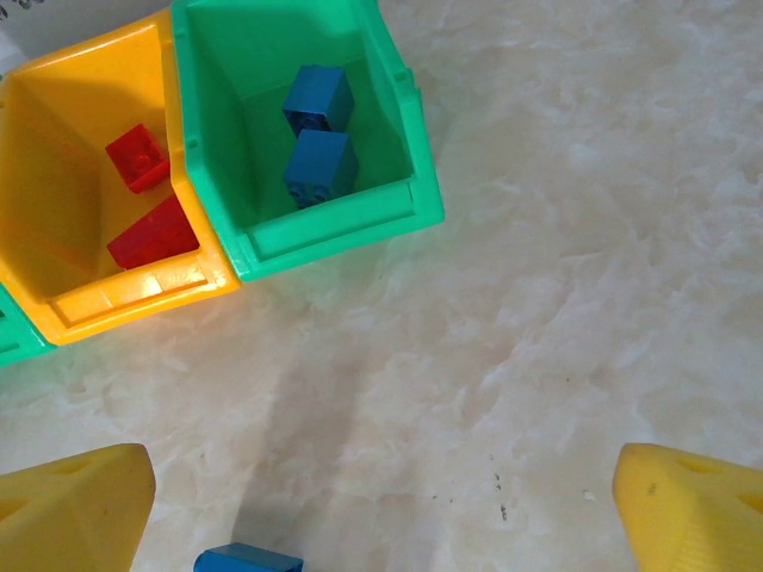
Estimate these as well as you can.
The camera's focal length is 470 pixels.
With the camera looking straight north, which compass direction, east or west, leads from the blue brick at [322, 172] toward the red lego at [138, 160]? Return JSON.
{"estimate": "west"}
Pushing the orange-yellow plastic bin at [73, 100] rightward: does that bring it nearer the image centre? Return JSON.
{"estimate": "yes"}
If the red lego at [138, 160] and the blue lego at [318, 104] were accidentally swapped, on which side of the red lego at [138, 160] would the blue lego at [318, 104] then be, right or left? Return JSON.
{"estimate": "left"}
